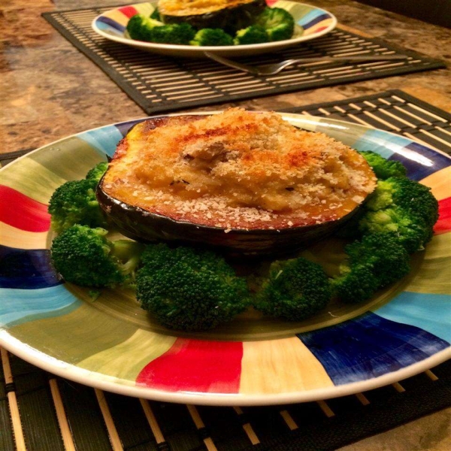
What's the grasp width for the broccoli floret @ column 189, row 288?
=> 5.5 cm.
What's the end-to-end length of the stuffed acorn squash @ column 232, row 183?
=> 14.3 cm.
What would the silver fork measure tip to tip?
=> 19.7 cm.
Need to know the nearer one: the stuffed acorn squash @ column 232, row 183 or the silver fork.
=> The stuffed acorn squash.
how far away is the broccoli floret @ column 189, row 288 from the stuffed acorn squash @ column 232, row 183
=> 6.4 cm.
